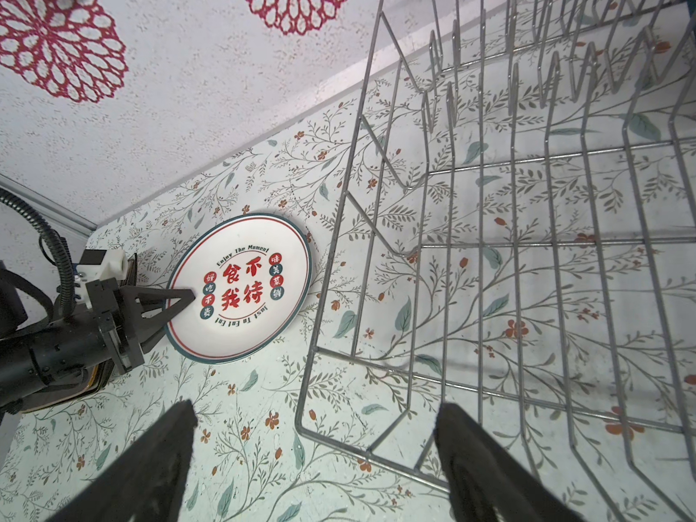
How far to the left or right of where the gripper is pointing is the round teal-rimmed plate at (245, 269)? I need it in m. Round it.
left 0.10 meters
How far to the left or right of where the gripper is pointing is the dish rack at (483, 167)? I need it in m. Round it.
right 0.18 meters
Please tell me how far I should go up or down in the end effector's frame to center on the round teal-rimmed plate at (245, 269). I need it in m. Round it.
down 0.11 meters
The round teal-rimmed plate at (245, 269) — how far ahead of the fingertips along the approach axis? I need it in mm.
298 millimeters
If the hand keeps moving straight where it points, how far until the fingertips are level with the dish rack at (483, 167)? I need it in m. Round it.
0.25 meters
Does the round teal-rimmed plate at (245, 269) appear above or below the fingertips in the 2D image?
above
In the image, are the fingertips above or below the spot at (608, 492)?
above
